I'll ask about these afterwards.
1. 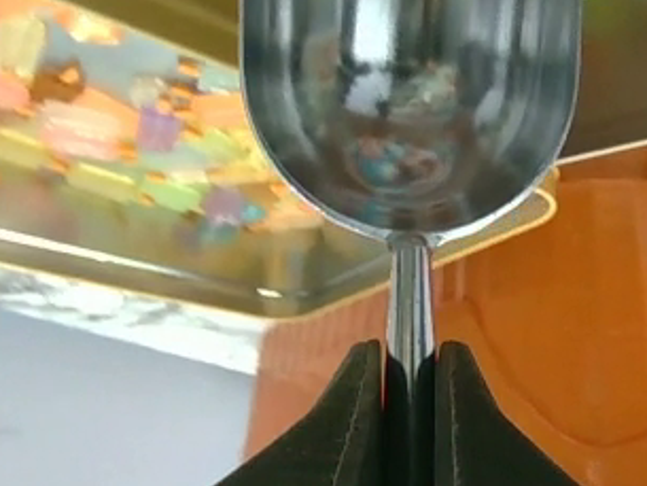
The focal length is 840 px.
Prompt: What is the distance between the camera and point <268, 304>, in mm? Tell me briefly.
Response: The depth is 404 millimeters.

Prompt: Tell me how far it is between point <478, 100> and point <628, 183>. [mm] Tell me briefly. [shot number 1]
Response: About 200 millimeters.

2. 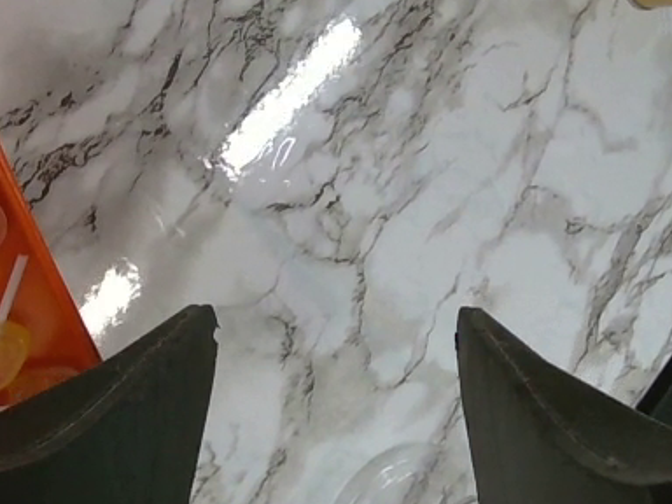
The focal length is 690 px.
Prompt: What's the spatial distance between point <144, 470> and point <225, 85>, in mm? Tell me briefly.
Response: roughly 149 millimeters

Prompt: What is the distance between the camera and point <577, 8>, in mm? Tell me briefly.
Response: The camera is 293 millimeters from point <577, 8>.

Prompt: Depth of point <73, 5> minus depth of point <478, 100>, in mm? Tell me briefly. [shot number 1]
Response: I'd say 54 millimeters.

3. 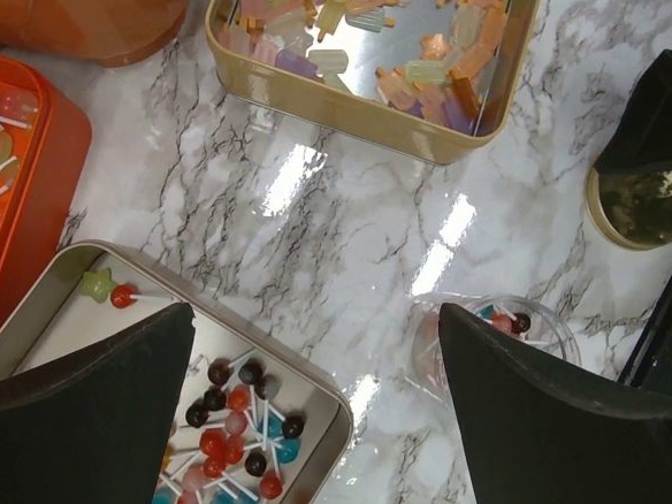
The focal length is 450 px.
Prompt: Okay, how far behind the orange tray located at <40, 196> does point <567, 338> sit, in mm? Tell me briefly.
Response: It's 77 millimeters farther away.

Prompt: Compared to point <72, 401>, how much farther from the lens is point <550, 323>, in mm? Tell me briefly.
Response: 240 millimeters farther.

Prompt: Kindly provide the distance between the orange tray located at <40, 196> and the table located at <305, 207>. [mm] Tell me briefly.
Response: Straight line: 154 millimeters.

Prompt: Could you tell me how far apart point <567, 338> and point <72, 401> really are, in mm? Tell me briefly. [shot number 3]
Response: 325 millimeters

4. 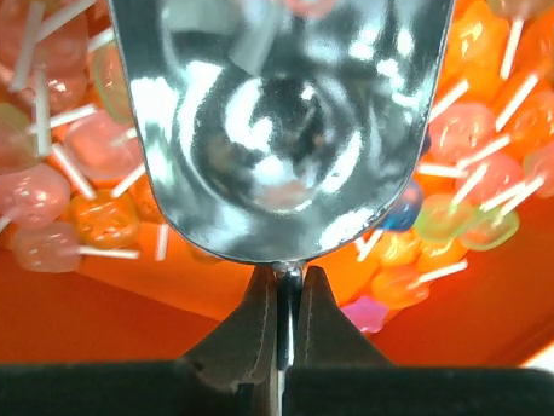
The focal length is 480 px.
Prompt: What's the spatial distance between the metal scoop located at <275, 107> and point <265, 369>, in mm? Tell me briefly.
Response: It comes to 48 millimeters.

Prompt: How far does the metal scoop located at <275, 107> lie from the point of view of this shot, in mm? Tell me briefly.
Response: I'd estimate 91 millimeters.

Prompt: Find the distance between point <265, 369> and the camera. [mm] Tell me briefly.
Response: About 75 millimeters from the camera.

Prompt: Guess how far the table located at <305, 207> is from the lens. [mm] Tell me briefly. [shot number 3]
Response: 303 millimeters.

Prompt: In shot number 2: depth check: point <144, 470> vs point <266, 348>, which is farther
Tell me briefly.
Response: It would be point <266, 348>.

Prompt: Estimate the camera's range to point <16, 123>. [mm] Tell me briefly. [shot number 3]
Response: I'd estimate 273 millimeters.

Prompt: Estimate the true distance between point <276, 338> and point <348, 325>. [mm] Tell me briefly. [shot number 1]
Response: That's roughly 102 millimeters.

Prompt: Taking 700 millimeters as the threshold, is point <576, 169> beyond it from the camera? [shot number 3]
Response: No.

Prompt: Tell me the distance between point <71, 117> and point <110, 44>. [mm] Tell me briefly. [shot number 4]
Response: Roughly 25 millimeters.

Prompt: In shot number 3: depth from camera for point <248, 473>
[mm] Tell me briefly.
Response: 277 millimeters from the camera.

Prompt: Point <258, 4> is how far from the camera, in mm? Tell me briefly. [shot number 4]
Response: Depth: 82 millimeters.

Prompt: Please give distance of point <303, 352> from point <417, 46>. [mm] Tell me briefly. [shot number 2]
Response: Estimated: 124 millimeters.

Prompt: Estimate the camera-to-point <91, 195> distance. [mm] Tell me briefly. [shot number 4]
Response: It's about 158 millimeters away.

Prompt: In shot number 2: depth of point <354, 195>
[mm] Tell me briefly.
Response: I'd estimate 258 millimeters.

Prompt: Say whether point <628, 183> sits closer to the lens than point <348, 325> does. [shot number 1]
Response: Yes.

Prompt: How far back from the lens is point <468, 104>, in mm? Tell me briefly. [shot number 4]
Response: Close to 150 millimeters.

